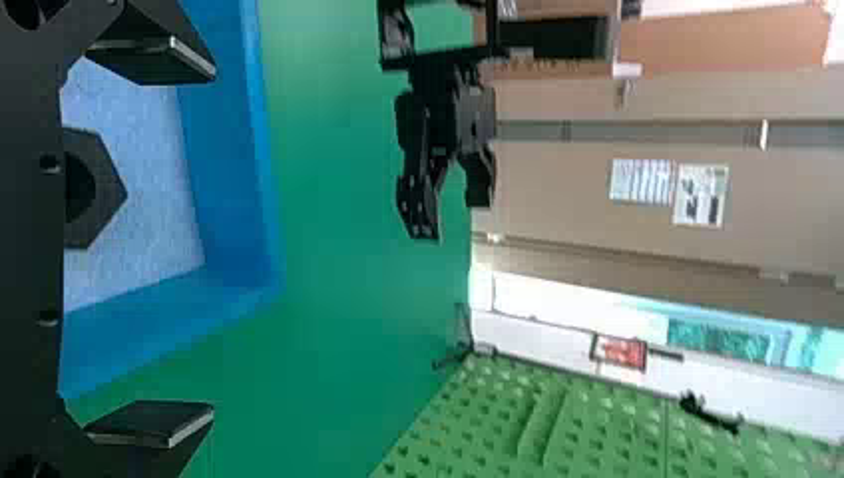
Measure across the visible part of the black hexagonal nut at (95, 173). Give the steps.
Actual size ≈ 7.6 cm
Opposite edges: (95, 134), (95, 238)
Apparent size = 238 - 134 = 104 px
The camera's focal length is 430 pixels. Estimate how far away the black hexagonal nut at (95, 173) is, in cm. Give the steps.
Distance = focal length × actual size / apparent size = 430 × 7.6 / 104 = 31.4 cm
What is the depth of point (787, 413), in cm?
117.4
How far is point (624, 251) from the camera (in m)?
2.266
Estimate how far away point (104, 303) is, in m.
0.361
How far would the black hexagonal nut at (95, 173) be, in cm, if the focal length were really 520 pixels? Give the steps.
Distance = focal length × actual size / apparent size = 520 × 7.6 / 104 = 38.0 cm
